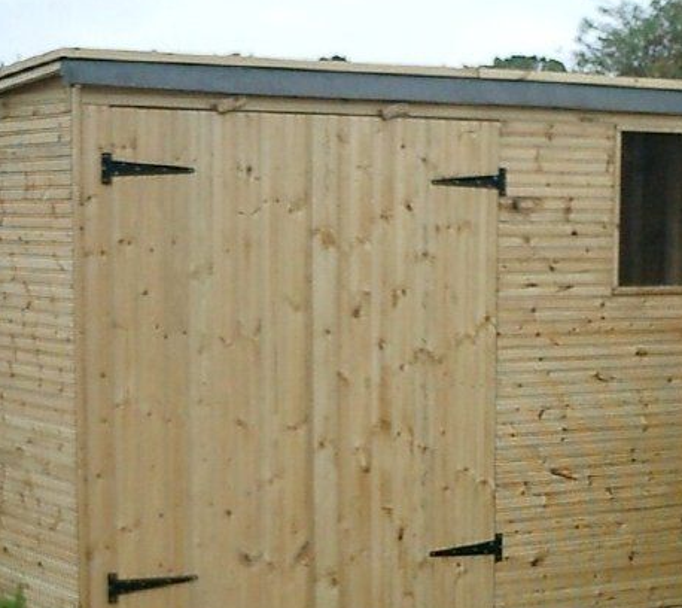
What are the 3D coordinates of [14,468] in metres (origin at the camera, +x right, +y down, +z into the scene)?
(-1.55, 0.78, 7.88)

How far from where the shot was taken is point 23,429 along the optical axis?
7.78m

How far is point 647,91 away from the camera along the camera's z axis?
8726mm

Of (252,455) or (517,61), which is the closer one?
(252,455)

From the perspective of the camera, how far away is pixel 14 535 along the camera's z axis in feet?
26.0

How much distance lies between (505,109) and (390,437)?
5.70 ft

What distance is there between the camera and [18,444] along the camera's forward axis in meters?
7.84

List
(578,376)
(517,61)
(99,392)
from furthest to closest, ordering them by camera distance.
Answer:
(517,61)
(578,376)
(99,392)

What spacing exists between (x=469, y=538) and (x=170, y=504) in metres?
1.67

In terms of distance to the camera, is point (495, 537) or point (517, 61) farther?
point (517, 61)

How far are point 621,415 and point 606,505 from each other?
1.59ft

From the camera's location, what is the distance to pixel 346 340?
794 cm

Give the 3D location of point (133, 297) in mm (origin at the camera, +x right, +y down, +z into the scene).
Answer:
(-926, -30, 7387)

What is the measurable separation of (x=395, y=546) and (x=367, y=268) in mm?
1366

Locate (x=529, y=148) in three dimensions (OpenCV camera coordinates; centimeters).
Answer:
(95, -79, 842)

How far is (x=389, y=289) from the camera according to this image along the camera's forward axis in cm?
805

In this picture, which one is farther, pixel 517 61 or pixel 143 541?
pixel 517 61

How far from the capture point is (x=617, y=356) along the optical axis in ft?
28.9

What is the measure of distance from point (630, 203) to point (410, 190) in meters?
1.56

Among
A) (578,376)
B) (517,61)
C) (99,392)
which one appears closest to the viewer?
(99,392)

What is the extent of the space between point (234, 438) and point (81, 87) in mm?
1767

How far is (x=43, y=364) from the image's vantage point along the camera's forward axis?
7578 millimetres

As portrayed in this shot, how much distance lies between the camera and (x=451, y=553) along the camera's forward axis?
8.32m
